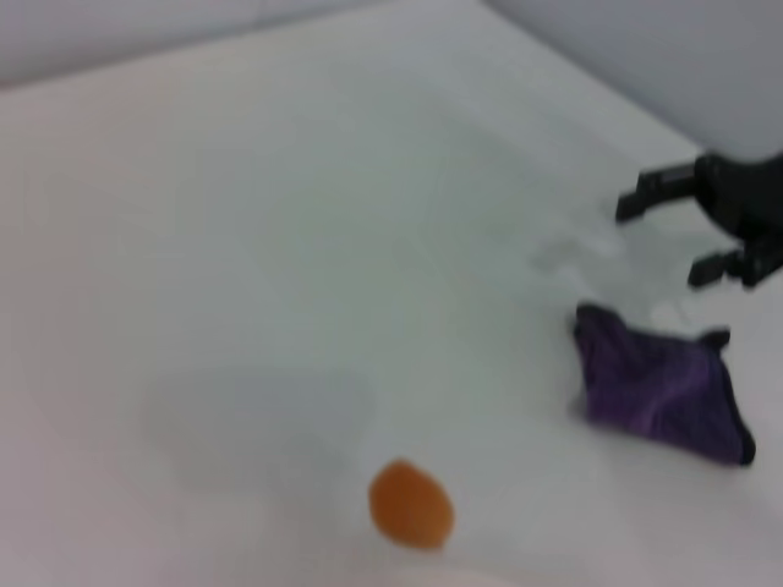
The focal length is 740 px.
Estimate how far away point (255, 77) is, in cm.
52.8
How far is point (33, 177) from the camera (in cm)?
37.5
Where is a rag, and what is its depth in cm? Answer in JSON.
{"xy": [661, 393], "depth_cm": 43.4}
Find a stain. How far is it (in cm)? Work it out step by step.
Pixel: (410, 502)
Edge pixels: (372, 482), (450, 534)
Size in pixels = √((450 - 372)² + (534 - 482)²) = 94 px
Physical size ≈ 4.1 cm
Depth = focal length · physical size / size in pixels = 740 · 4.1 / 94 = 32.3 cm
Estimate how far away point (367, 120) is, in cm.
55.2
